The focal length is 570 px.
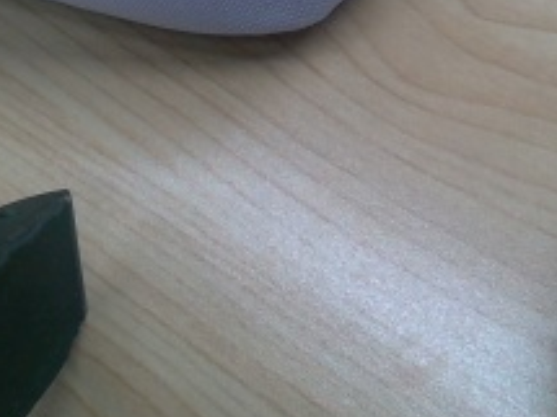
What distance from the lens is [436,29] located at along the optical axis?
120 mm

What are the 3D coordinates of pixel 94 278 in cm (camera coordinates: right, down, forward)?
(-3.2, 1.2, 10.1)

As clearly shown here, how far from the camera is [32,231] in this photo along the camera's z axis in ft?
0.227

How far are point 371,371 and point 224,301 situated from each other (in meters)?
0.027

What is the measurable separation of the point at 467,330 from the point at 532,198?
0.029m

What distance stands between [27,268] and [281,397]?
1.76 inches

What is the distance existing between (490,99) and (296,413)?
7.1cm

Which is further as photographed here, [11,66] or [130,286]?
[11,66]

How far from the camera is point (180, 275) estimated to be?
0.101m

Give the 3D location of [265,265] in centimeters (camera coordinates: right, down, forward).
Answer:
(-0.2, 1.0, 10.1)

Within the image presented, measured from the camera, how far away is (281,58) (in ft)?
0.390

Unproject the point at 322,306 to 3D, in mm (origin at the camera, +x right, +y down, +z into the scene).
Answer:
(8, 17, 97)

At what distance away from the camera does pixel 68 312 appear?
0.278 ft

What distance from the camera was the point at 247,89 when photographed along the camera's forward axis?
0.116 metres

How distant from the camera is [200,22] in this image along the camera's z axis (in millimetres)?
109

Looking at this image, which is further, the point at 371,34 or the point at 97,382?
the point at 371,34

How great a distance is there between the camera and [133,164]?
11.0cm

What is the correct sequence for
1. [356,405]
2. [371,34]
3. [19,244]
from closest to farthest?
[19,244]
[356,405]
[371,34]

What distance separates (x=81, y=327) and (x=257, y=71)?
0.198ft

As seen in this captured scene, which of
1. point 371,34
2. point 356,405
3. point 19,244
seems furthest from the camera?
point 371,34

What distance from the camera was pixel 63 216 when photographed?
0.076 meters

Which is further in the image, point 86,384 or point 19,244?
point 86,384

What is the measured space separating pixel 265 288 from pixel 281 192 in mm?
19
